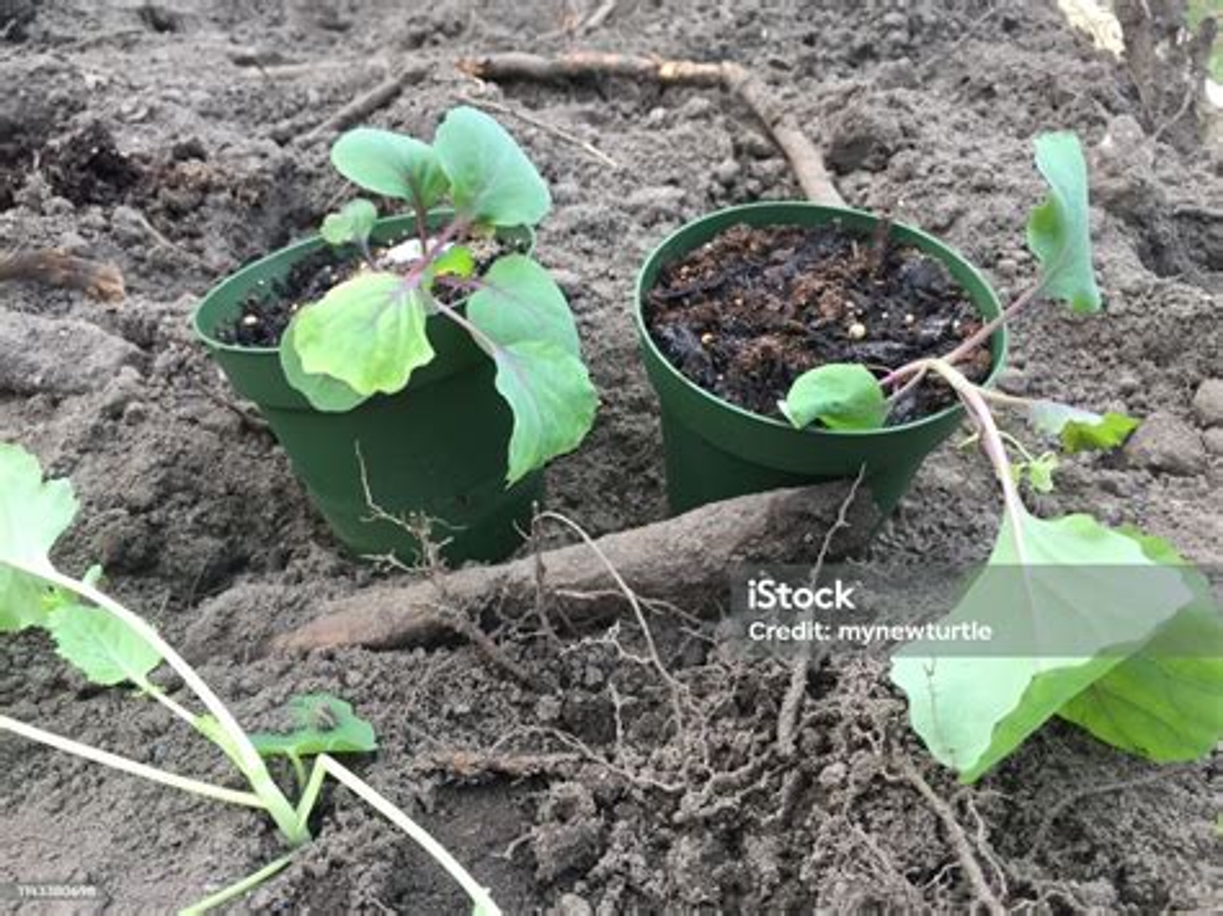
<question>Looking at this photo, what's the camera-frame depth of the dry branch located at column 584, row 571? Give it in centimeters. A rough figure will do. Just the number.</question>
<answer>44</answer>
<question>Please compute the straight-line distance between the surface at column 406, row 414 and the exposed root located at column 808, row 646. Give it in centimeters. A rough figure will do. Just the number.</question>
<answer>14</answer>
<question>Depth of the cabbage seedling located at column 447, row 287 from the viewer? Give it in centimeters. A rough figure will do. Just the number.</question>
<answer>44</answer>
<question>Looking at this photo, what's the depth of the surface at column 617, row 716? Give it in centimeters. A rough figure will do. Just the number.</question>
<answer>40</answer>
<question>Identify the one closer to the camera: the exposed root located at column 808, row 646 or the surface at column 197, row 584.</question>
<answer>exposed root located at column 808, row 646</answer>
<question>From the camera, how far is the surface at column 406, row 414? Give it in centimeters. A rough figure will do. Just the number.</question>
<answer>44</answer>
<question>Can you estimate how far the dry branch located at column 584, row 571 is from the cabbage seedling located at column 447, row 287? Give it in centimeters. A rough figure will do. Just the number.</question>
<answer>9</answer>
